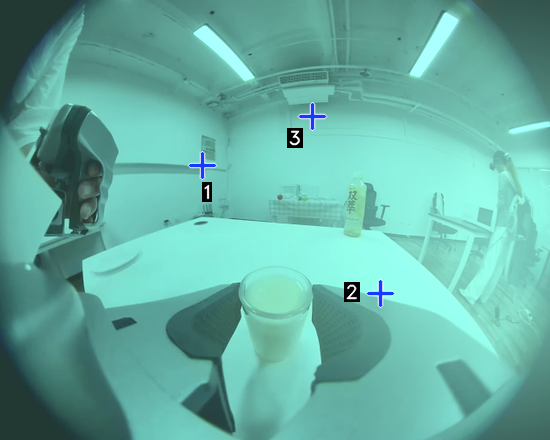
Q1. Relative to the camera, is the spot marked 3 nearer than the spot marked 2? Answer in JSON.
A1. {"answer": false}

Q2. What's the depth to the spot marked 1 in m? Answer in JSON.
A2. {"answer_m": 2.5}

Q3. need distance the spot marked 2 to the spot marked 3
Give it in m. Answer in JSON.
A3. {"answer_m": 3.3}

